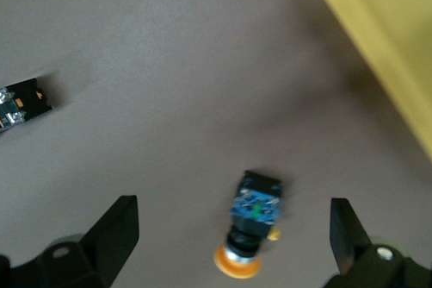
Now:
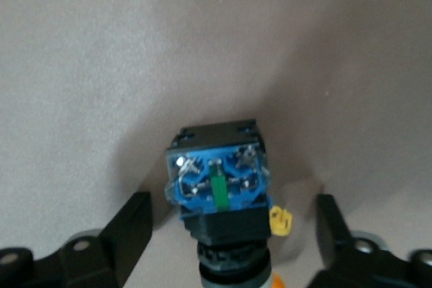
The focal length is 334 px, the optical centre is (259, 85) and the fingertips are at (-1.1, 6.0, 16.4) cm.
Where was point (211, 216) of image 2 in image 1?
[246, 219]
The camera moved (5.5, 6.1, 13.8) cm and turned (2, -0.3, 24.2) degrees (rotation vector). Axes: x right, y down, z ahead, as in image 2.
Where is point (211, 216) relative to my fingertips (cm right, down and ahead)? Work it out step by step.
In image 1: (246, 219)
Lens distortion: small
Corrected for the turn = (246, 219) rotated by (-2, 0.3, -24.2) degrees = (307, 225)
Parallax in x = 307 − 211 = 96 px
Pixels from centre = 307 − 259 = 48 px
Depth = (focal length × move right − pixels from centre × move ahead) / parallax = (334 × 5.5 − 48 × 13.8) / 96 = (1837 − 662.4) / 96 = 1174.6 / 96 = 12.2 cm
Right of the camera = (x − centre x) × depth / focal length = (211 − 259) × 12.2 / 334 = -1.8 cm
Down from the camera = (y − centre y) × depth / focal length = (216 − 85) × 12.2 / 334 = 4.8 cm
Offset = (right, down, depth) − fingertips = (-1.8, 4.8, 12.2) − (-1.1, 6.0, 16.4) = (-0.7, -1.2, -4.2) cm
Between the fingers? maybe
